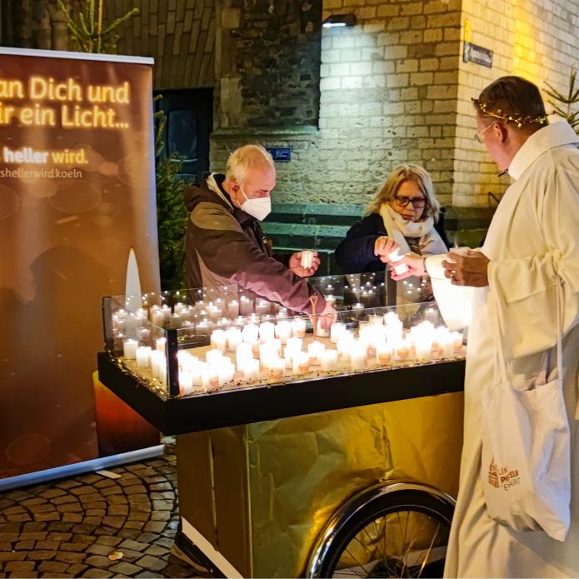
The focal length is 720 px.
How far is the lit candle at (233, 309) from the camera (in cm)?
316.0
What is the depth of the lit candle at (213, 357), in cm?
264.1
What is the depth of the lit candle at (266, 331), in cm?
285.4
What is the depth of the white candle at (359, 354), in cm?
270.9
